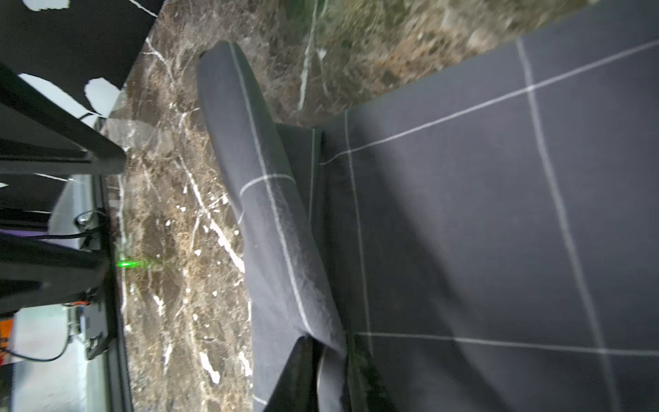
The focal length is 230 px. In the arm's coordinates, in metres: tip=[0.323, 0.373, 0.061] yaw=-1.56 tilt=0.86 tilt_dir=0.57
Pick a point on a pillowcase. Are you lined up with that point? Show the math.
Pillowcase: at (463, 232)
Spot straight below the gripper: (357, 327)
Error right in the picture ~ 0.052 m
Error up in the picture ~ 0.042 m
Picture right, in the arm's axes = (cos(yaw), sin(yaw)) = (cos(-1.56), sin(-1.56)) = (0.011, -1.000)
Picture up, in the arm's axes = (-sin(yaw), cos(yaw)) = (1.000, 0.011)
Move = error right * picture right + error up * picture up = 0.052 * (0.011, -1.000) + 0.042 * (1.000, 0.011) = (0.043, -0.052) m
Target = tip + move = (0.323, 0.373) + (0.043, -0.052) = (0.366, 0.321) m
Distance to move = sqrt(0.043**2 + (-0.052)**2) = 0.067 m
Lined up (within 0.02 m)? 0.067 >= 0.02, so no
